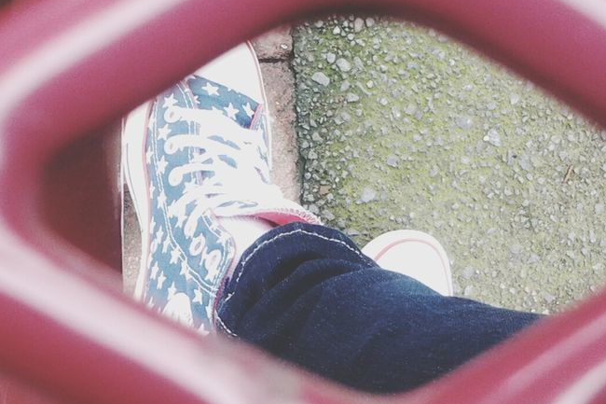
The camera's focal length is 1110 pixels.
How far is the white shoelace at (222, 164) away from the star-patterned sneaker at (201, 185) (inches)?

About 0.9 in.

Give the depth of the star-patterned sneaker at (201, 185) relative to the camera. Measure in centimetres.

86.1 cm or so.

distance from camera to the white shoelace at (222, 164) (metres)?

Maybe 0.864 m.

